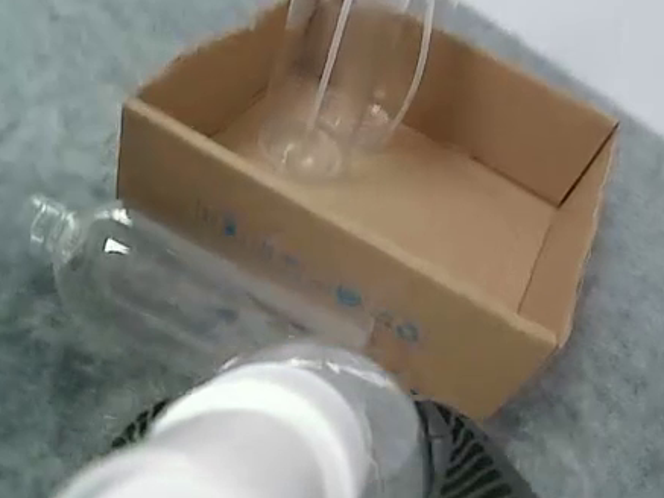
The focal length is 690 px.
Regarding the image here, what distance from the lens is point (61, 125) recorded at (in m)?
0.285

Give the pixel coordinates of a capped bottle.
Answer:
[284,472]

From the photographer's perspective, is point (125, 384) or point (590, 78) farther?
point (590, 78)

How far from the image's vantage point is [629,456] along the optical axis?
27.6 cm

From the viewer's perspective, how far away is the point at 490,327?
0.226 m

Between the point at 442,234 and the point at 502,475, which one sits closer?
the point at 502,475

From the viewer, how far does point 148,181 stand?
0.255m

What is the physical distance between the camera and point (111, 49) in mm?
329

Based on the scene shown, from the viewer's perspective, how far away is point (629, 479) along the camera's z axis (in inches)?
10.60

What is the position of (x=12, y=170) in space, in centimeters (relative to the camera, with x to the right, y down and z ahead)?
(-12.1, -3.0, 25.9)

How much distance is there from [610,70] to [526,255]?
7.45 inches

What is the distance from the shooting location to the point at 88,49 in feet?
1.064

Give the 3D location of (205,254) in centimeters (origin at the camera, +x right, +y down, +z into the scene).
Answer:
(-4.8, 0.2, 26.2)

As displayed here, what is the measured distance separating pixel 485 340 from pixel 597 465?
8.3cm

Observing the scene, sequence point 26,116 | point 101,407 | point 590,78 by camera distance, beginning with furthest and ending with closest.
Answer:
point 590,78 > point 26,116 > point 101,407

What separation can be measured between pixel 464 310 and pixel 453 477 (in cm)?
12.5

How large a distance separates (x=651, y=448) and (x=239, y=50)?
243 mm

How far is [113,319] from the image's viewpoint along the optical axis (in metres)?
0.229
